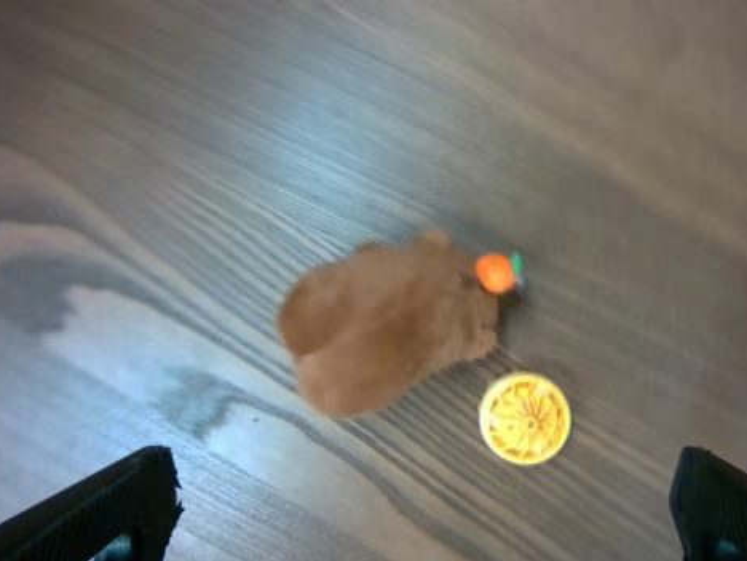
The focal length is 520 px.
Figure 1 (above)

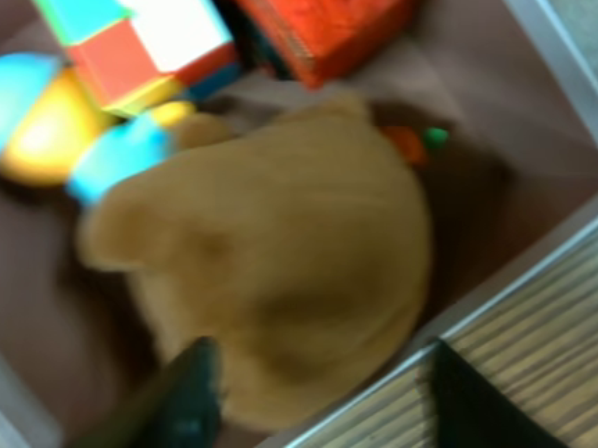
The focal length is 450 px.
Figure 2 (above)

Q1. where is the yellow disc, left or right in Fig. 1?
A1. right

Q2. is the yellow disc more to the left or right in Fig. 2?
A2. left

